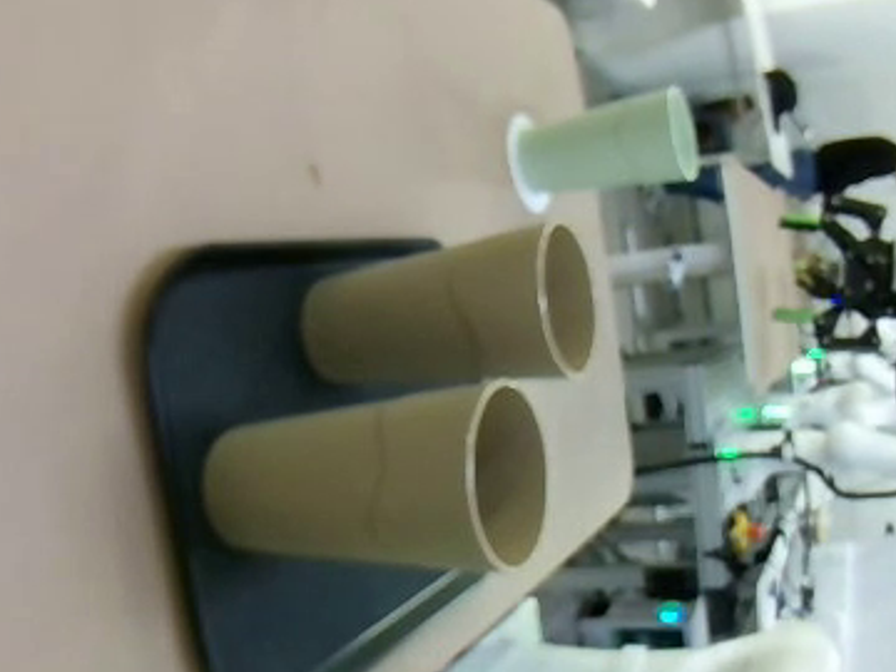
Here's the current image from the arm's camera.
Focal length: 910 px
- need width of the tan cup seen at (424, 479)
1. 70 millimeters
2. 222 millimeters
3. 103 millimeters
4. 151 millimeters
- 1
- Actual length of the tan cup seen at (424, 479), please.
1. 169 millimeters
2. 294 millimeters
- 1
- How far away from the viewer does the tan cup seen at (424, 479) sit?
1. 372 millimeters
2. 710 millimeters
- 1
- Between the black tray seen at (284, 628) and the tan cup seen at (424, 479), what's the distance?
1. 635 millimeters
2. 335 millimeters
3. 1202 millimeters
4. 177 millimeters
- 4
